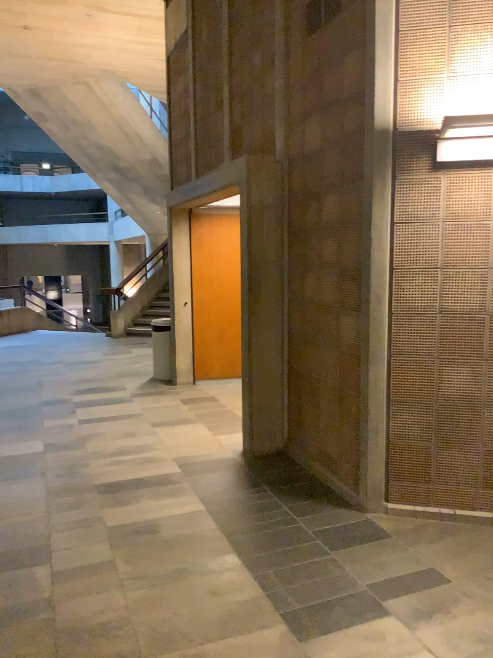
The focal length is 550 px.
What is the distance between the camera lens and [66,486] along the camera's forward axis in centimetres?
364

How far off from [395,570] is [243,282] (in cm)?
224

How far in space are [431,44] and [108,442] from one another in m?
3.62

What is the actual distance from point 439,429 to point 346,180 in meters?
1.56

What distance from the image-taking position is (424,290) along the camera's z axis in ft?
10.1

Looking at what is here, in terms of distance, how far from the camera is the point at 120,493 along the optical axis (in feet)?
11.6

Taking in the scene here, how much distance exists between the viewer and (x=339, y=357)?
11.5 ft

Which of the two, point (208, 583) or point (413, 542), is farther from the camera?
point (413, 542)

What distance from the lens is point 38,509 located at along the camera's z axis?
3.34 metres

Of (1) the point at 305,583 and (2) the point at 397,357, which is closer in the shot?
(1) the point at 305,583

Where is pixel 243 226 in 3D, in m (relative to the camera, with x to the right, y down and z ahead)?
(-0.01, -0.72, 4.09)

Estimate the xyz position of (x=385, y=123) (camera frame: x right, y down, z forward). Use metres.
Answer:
(0.76, -1.08, 2.98)

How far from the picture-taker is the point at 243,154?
460 cm

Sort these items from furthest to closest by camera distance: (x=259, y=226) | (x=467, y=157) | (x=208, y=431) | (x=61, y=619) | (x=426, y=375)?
(x=208, y=431) → (x=259, y=226) → (x=426, y=375) → (x=467, y=157) → (x=61, y=619)

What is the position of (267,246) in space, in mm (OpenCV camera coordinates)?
(160, -554, 4035)

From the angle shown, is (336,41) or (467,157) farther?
(336,41)

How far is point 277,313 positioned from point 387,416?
1266mm

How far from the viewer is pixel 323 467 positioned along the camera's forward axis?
146 inches

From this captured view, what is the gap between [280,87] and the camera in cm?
403

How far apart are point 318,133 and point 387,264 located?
1065 mm

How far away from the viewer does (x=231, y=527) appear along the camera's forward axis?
310 centimetres

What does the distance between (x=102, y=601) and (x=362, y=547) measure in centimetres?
133

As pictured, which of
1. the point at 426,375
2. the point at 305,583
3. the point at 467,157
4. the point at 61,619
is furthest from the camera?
the point at 426,375
